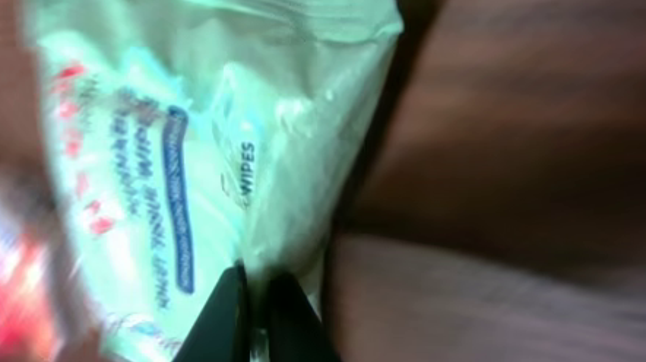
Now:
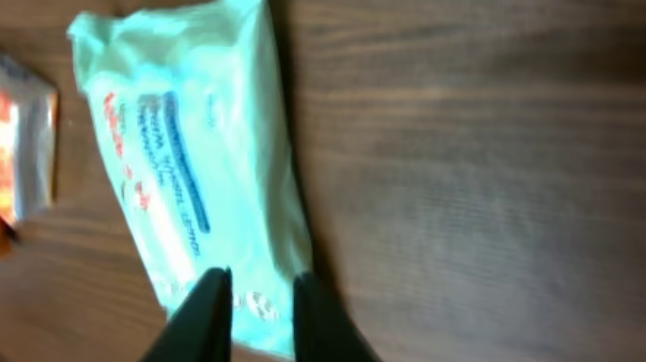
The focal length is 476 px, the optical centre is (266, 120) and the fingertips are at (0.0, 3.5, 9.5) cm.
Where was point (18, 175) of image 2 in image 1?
[55, 311]
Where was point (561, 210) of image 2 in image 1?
out of view
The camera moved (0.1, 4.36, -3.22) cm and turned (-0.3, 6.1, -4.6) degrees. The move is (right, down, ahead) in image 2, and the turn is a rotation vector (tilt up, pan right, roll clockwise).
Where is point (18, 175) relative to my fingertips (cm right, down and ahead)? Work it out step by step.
Same point in image 1: (55, 311)
Lens distortion: small
Without the rotation = (55, 311) rotated by (0.3, -6.1, 4.6) degrees = (-24, 298)
Parallax in y = 298 − 175 = 123 px
Pixels from centre = 298 − 120 = 178 px
Depth = (focal length × move down − pixels from centre × move ahead) / parallax = (476 × 4.36 − 178 × (-3.22)) / 123 = (2075.36 − (-573.16)) / 123 = 2648.52 / 123 = 21.5 cm
Right of the camera = (x − centre x) × depth / focal length = (18 − 266) × 21.5 / 476 = -11.2 cm
Down from the camera = (y − centre y) × depth / focal length = (175 − 120) × 21.5 / 476 = 2.5 cm
From the fingertips = (right, down, depth) − fingertips = (-11.2, 2.5, 21.5) − (0.0, 3.5, 9.5) = (-11.2, -1.0, 12.0) cm
Between the fingers? no
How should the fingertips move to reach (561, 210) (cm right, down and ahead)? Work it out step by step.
Same point in image 1: out of view, so can't triangulate
Depth ≈ 11.7 cm
Right of the camera = (x − centre x) × depth / focal length = (561 − 266) × 11.7 / 476 = 7.3 cm
Down from the camera = (y − centre y) × depth / focal length = (210 − 120) × 11.7 / 476 = 2.2 cm
From the fingertips = (right, down, depth) − fingertips = (7.3, 2.2, 11.7) − (0.0, 3.5, 9.5) = (7.3, -1.3, 2.2) cm
Between the fingers? no
